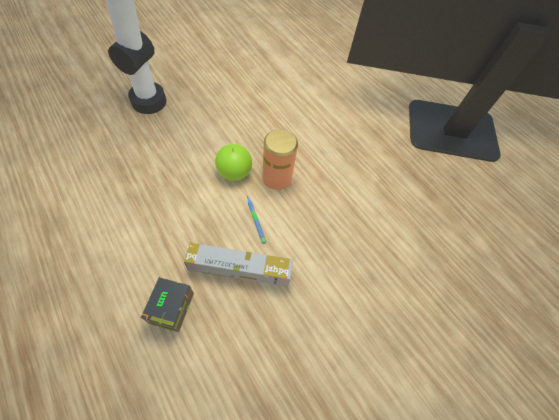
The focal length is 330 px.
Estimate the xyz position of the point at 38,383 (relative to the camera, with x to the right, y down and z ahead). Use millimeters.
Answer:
(-372, 268, 509)

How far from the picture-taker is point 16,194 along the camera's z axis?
2.187 feet

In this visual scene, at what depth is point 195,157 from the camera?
29.36 inches

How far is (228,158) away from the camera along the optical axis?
0.67m

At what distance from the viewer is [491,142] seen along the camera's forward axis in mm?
822

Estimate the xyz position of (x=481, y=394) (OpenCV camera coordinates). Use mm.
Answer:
(335, 305, 546)

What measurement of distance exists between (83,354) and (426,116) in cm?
90.0

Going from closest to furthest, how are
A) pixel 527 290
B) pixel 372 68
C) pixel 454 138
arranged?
pixel 527 290
pixel 454 138
pixel 372 68

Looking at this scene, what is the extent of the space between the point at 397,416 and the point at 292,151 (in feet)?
1.56

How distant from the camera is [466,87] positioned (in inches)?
36.90

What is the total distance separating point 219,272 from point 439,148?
0.60 m

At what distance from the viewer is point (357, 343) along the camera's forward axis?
0.57 metres

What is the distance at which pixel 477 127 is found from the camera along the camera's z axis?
0.84 meters

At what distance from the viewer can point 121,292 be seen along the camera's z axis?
0.59 metres

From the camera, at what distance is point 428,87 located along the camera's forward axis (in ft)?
3.04

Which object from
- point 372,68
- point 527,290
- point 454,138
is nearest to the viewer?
point 527,290

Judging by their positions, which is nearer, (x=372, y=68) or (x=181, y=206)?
(x=181, y=206)

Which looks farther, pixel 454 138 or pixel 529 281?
pixel 454 138

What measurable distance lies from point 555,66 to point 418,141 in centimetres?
28.5

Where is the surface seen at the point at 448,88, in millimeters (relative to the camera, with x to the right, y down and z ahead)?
(474, -341, 928)

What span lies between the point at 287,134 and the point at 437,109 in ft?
1.56

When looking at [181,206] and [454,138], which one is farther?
[454,138]

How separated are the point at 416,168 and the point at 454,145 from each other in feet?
0.42
